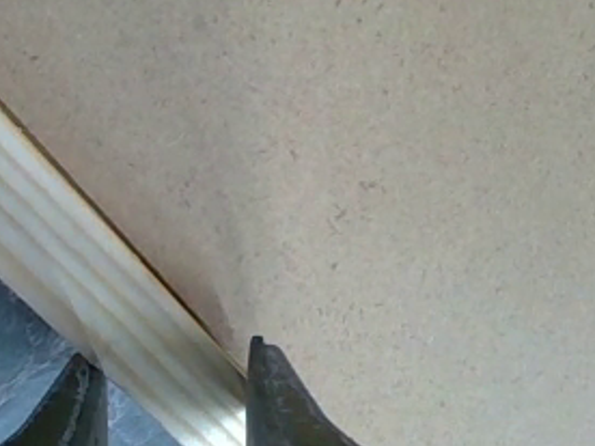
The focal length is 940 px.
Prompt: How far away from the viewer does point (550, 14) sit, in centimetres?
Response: Somewhere near 16.9 centimetres.

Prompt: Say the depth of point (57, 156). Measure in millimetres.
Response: The depth is 132 millimetres.

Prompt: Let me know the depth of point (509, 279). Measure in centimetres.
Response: Looks like 19.7 centimetres.

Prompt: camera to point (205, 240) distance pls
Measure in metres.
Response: About 0.153 metres from the camera.

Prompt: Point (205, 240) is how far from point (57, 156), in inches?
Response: Best guess: 1.2 inches.

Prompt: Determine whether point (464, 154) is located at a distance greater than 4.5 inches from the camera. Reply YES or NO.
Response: YES

